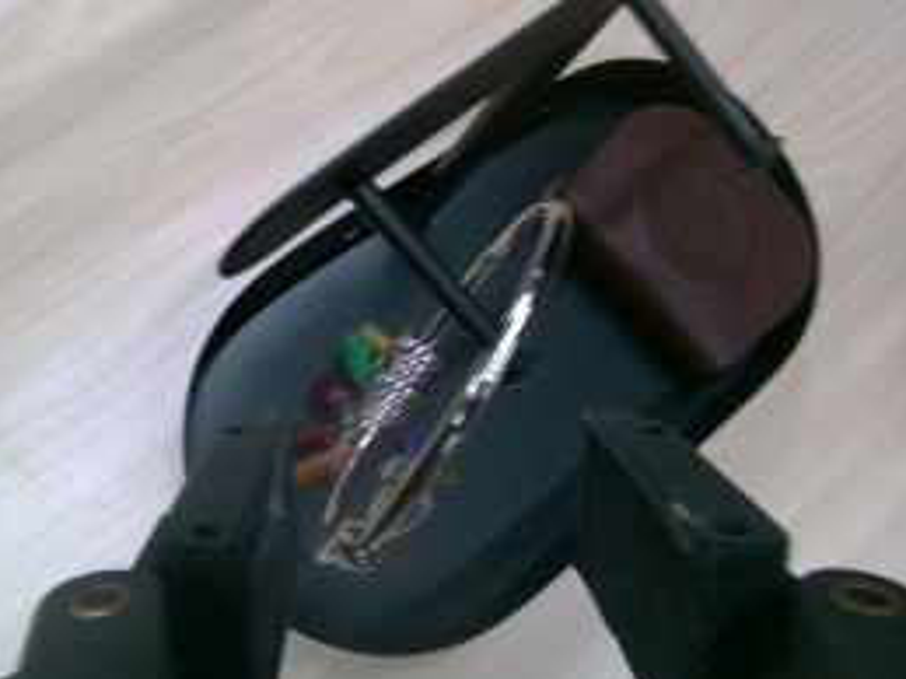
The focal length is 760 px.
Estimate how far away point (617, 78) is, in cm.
32.9
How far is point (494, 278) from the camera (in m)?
0.320
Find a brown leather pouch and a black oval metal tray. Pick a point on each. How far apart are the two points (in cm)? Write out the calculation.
Brown leather pouch: at (694, 225), depth ~ 31.3 cm
Black oval metal tray: at (536, 526), depth ~ 30.7 cm
Difference across the image ~ 14.1 cm
Depth difference = 31.3 - 30.7 = 0.6 cm
Distance = sqrt(difference across the image**2 + depth difference**2) = sqrt(14.1**2 + 0.6**2) = 14.1 cm
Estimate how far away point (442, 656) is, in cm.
29.1
